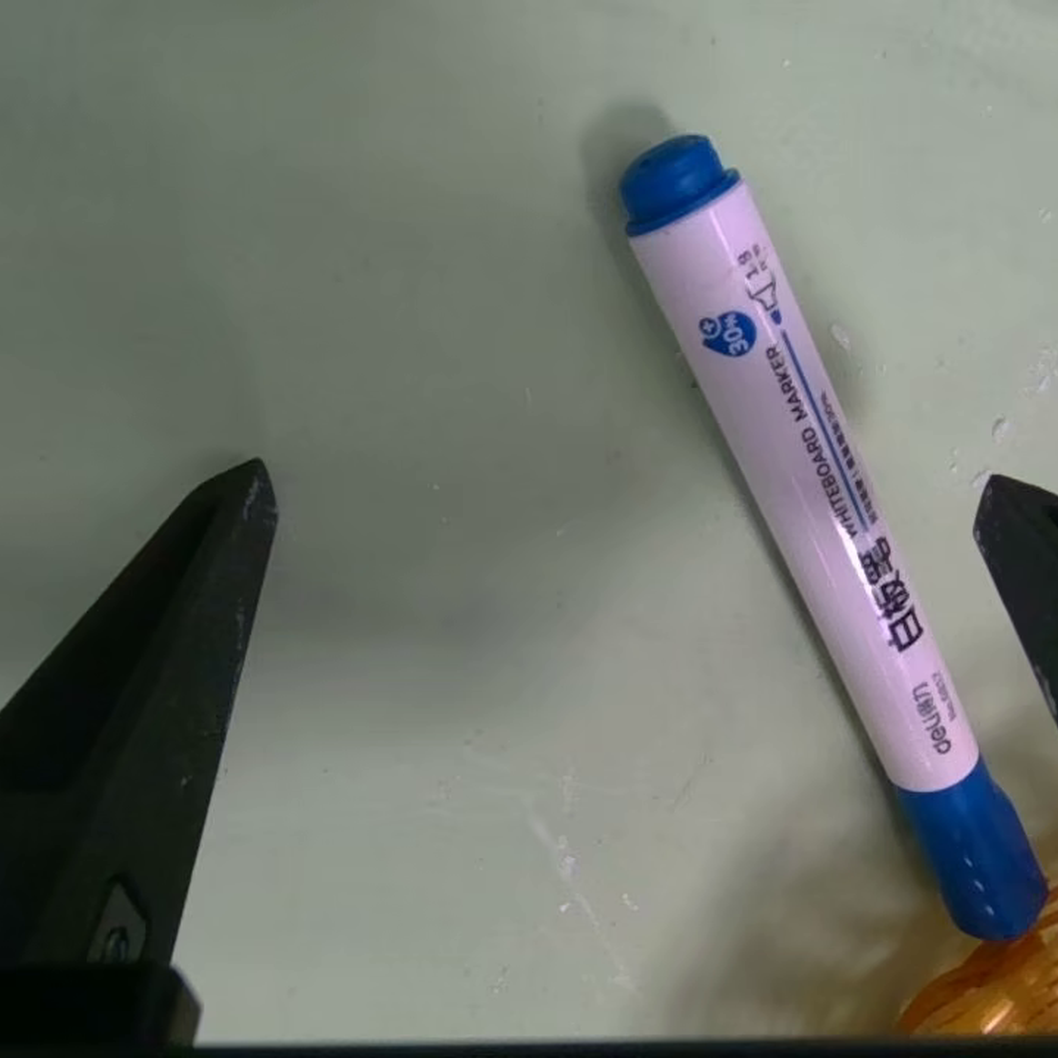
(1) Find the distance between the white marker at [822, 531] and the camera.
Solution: ~5.3 in
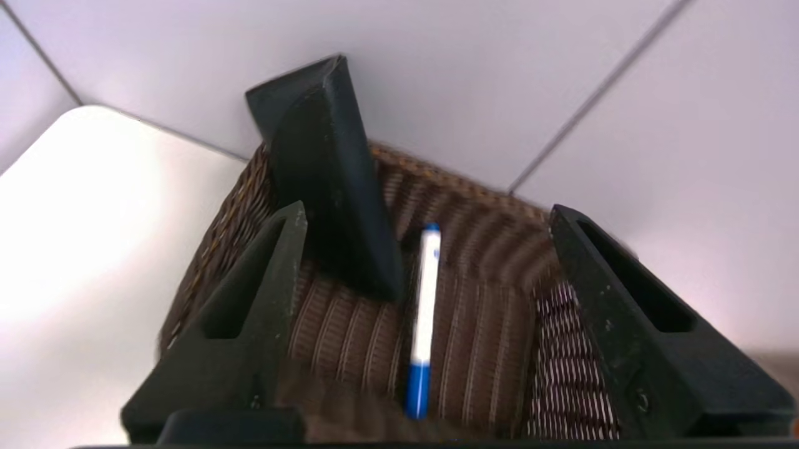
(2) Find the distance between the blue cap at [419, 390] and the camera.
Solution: ~12.4 in
